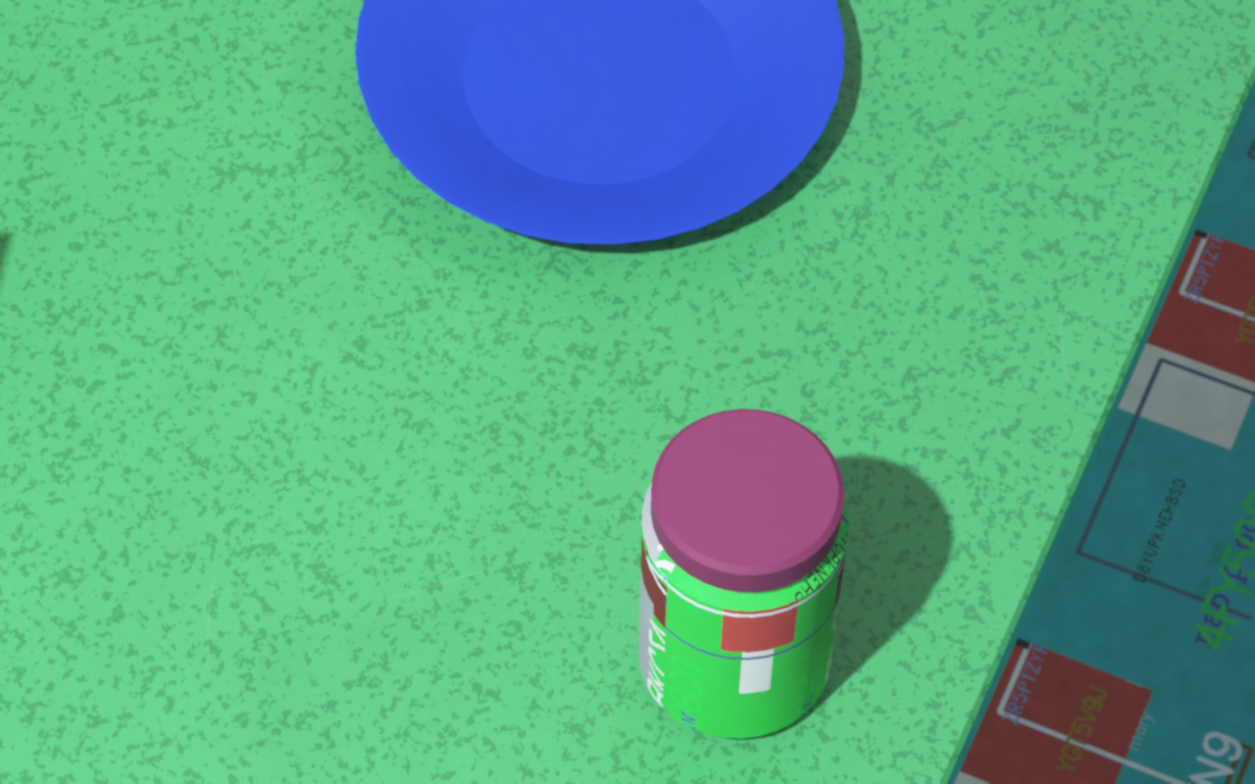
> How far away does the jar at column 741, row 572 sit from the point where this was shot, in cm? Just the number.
100
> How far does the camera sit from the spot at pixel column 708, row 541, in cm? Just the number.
100
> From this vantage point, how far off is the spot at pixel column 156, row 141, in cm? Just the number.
122
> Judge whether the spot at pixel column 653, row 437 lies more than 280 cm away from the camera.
No.
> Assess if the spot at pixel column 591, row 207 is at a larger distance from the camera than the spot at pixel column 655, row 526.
Yes.
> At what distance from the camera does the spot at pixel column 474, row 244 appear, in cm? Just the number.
120
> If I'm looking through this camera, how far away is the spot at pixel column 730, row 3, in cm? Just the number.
125
